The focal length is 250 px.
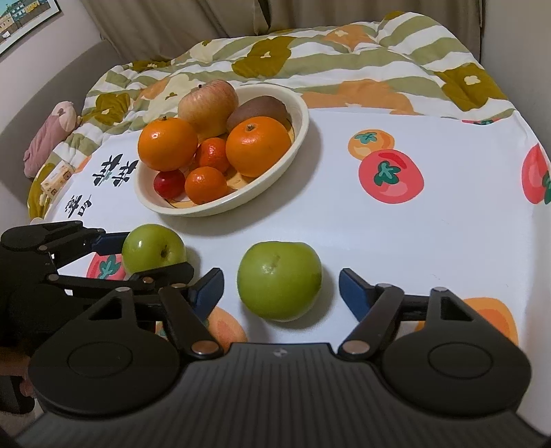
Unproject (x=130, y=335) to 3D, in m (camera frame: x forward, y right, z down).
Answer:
(0.055, -0.040, 0.033)

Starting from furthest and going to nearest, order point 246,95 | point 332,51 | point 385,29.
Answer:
1. point 385,29
2. point 332,51
3. point 246,95

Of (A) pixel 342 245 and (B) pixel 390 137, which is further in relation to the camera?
(B) pixel 390 137

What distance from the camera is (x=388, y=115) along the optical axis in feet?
0.84

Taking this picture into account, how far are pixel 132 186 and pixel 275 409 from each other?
337mm

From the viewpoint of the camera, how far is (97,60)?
1.09m

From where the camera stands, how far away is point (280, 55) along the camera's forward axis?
748 millimetres

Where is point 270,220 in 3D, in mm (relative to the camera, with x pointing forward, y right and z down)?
(215, -7, 7)

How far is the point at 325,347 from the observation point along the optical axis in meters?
0.06

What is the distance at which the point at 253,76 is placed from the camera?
2.583 feet

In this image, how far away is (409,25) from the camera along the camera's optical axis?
0.65 m

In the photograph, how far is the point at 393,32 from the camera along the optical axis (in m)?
0.71

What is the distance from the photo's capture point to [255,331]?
16.4cm

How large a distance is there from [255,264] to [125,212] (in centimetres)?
23.3

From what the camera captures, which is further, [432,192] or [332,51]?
[332,51]

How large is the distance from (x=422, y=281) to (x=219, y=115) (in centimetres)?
24.9

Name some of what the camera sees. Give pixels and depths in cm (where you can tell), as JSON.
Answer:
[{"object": "striped flowered quilt", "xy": [344, 59], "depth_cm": 62.8}, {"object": "cream bowl", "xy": [300, 127], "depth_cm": 22.6}, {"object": "white tablecloth", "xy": [430, 224], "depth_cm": 17.3}, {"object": "pink soft toy", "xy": [48, 134]}, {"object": "small box", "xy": [56, 177]}]

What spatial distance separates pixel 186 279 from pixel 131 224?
0.447 feet
